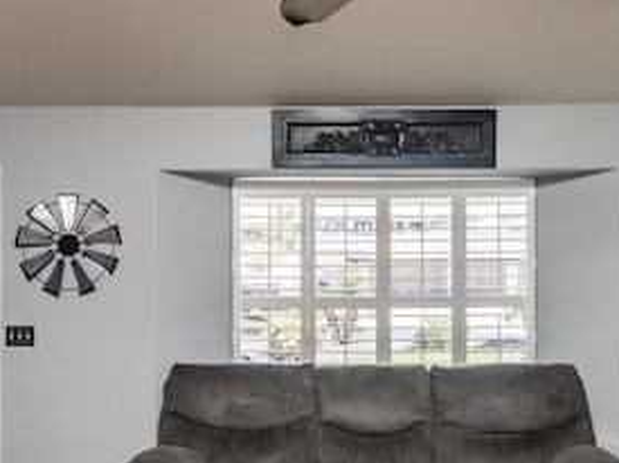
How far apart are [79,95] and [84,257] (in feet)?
2.75

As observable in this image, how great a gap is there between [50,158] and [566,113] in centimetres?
276

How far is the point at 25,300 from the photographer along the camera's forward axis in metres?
4.13

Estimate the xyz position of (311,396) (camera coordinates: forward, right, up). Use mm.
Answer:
(3770, 11, -827)

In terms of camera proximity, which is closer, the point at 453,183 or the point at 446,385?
the point at 446,385

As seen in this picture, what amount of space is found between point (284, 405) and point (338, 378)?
0.30 meters

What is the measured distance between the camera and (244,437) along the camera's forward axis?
3.67 m

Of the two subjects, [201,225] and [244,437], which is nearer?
[244,437]

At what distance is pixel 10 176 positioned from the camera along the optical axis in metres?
4.18

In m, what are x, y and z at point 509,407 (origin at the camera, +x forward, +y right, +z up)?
(3.65, 0.97, -0.86)

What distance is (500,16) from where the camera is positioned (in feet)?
10.4

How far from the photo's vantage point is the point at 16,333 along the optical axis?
13.5ft

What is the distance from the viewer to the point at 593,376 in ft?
13.6

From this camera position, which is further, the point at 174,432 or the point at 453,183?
the point at 453,183

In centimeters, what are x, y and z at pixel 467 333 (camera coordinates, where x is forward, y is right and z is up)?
(459, 95, -62)

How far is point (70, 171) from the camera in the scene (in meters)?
4.20

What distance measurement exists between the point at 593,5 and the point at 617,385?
2008mm

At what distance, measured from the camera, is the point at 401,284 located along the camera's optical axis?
463 cm

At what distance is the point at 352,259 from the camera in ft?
15.2

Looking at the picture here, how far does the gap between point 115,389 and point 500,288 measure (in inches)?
91.0

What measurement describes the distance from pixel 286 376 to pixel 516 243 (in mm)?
1707
